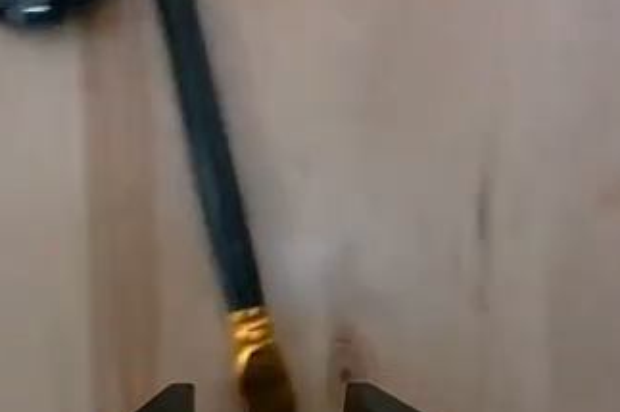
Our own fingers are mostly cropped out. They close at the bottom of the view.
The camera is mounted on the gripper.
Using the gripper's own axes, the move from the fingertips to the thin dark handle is 1.2cm left, 4.1cm up and 1.7cm forward.
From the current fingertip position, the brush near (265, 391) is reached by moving 0.1cm left, 0.0cm up and 0.6cm forward.
